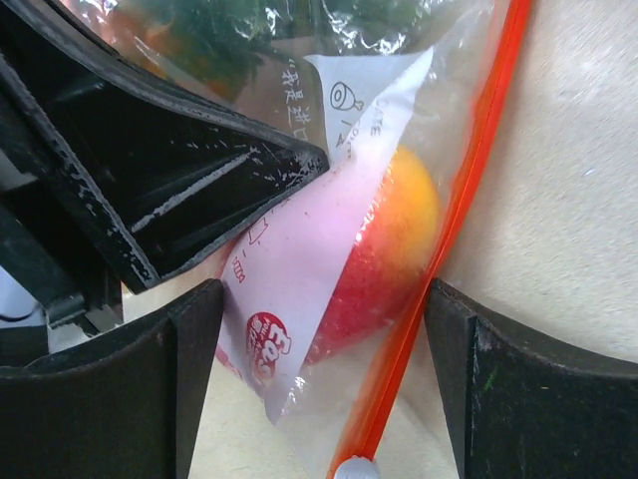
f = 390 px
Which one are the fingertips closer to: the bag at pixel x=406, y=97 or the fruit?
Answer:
the fruit
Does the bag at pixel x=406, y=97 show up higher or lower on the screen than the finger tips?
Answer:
higher
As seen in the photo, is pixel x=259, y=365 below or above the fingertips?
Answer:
below
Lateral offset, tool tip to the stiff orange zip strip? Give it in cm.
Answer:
right: 1.5 cm
